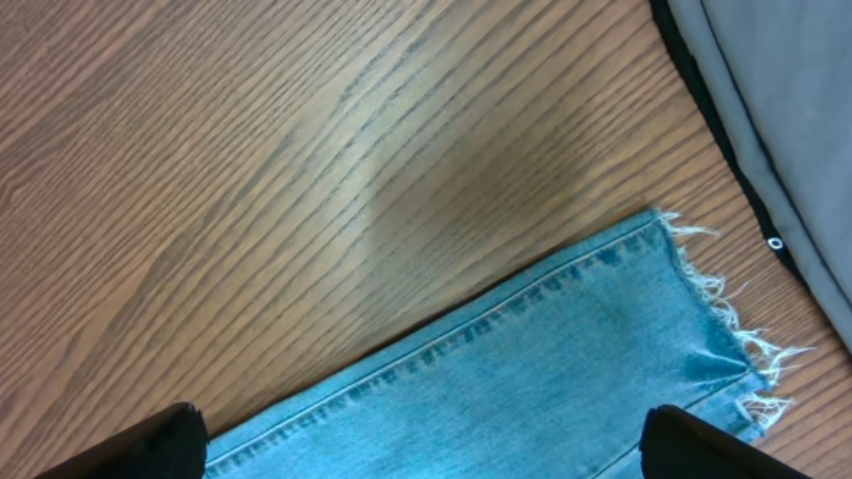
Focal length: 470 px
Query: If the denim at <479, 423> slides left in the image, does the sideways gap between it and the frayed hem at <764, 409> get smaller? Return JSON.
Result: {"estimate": "no"}
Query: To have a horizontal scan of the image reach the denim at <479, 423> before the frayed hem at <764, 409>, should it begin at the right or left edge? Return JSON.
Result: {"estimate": "left"}
